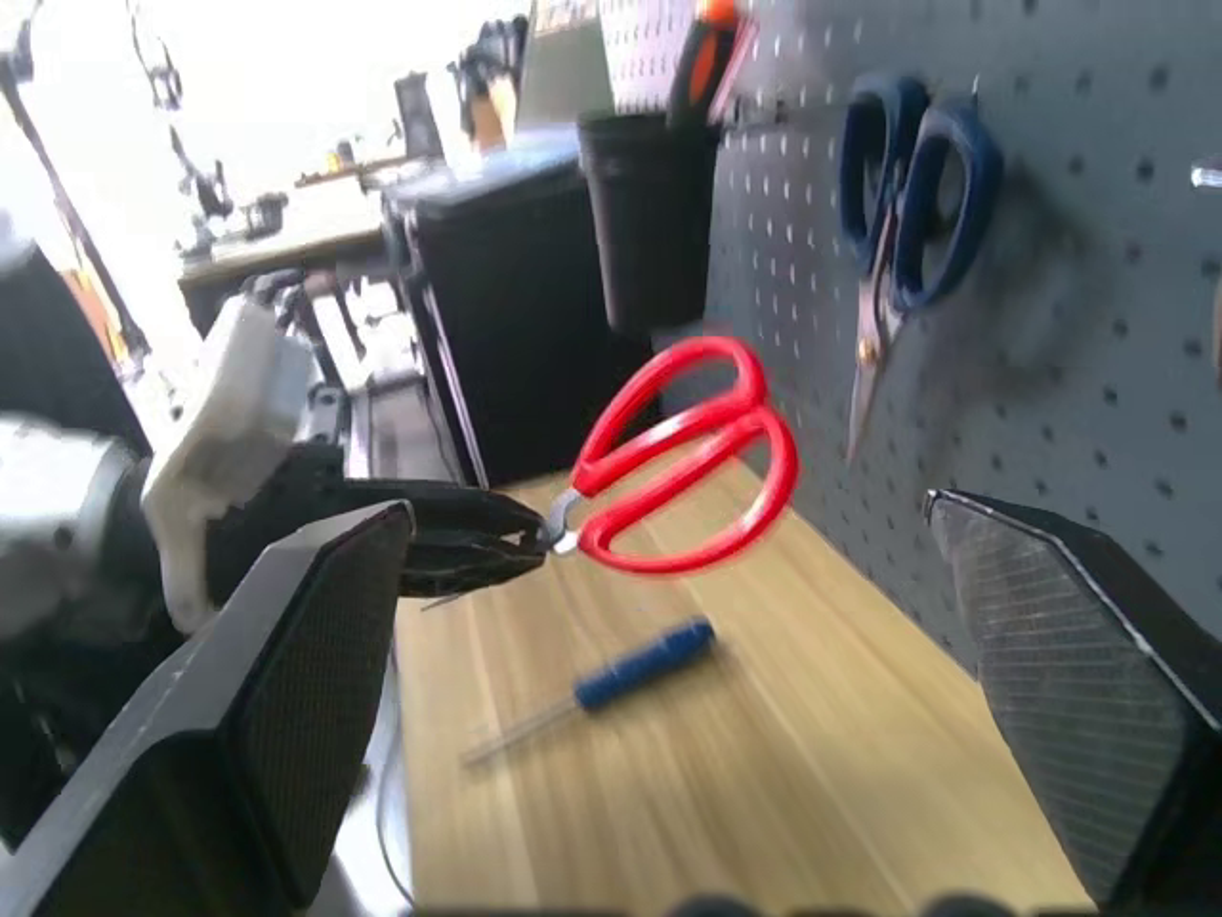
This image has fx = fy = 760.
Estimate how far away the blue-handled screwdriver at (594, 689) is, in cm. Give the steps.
True span: about 15.3 cm
Opposite edges: (465, 755), (712, 631)
Apparent span = sqrt((712 - 465)^2 + (755 - 631)^2) = 276 px
Depth = focal length * true span / apparent span = 760 * 15.3 / 276 = 42.1 cm
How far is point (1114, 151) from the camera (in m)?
0.22
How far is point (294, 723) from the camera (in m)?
0.07
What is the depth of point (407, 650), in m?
0.50
